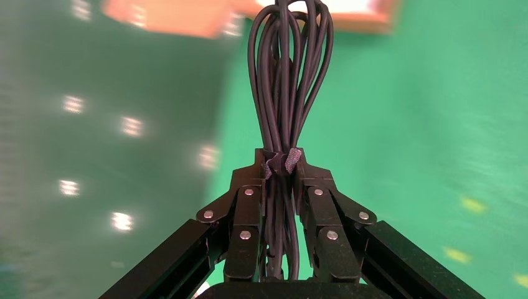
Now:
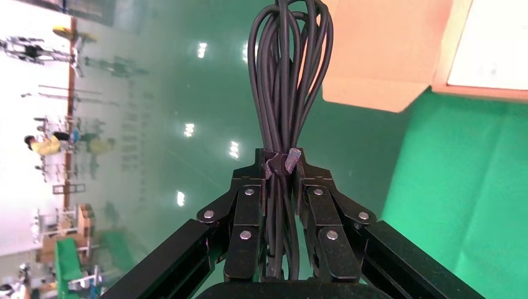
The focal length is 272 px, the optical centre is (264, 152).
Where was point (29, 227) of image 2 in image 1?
out of view
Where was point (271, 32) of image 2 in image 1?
moved
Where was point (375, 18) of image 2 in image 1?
out of view
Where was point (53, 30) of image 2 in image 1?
out of view
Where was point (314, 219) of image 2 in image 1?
on the gripper
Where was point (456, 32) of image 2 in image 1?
out of view
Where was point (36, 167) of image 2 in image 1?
out of view
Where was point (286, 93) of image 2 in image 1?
moved
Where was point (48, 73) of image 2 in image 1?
out of view
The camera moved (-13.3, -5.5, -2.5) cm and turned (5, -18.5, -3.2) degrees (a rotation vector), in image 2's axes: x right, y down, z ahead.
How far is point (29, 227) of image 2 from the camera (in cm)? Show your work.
Same point in image 1: out of view, so can't triangulate
Depth ≈ 347.4 cm
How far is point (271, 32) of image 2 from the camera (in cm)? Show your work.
Same point in image 1: it moved, so can't triangulate
Depth ≈ 14.4 cm
